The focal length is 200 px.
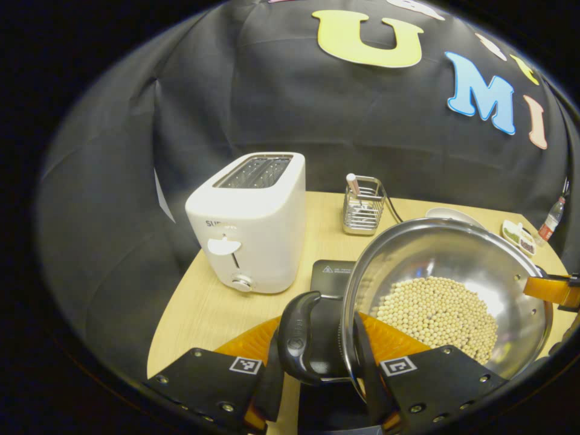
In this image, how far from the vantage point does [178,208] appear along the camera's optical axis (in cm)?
65.6

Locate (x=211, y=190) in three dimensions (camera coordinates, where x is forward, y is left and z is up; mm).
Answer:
(230, 100, 38)

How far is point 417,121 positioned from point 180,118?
0.72 m

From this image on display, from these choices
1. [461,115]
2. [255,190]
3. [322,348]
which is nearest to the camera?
[322,348]

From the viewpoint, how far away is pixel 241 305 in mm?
274

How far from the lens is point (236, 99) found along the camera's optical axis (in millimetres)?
448

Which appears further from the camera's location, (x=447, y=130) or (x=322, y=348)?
(x=447, y=130)

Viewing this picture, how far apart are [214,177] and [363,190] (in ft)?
1.10

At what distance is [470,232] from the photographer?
0.17 meters

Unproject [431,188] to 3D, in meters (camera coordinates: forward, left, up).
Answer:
(0.531, -0.484, 0.119)

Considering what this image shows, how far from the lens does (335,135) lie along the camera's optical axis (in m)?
0.49

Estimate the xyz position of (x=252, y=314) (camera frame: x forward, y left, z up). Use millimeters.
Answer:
(259, 64, -167)

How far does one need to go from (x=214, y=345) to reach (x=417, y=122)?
0.75 meters

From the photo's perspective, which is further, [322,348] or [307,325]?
[322,348]

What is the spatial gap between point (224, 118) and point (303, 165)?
357 mm

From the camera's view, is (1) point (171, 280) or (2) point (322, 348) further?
(1) point (171, 280)

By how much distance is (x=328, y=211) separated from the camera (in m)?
0.50

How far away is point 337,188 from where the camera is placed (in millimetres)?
599

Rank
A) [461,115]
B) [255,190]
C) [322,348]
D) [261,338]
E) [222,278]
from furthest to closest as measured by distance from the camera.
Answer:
[461,115] → [222,278] → [255,190] → [322,348] → [261,338]

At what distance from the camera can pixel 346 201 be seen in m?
0.40

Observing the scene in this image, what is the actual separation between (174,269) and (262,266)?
1.637 feet

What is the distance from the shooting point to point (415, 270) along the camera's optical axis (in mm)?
203

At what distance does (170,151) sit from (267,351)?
0.68 meters
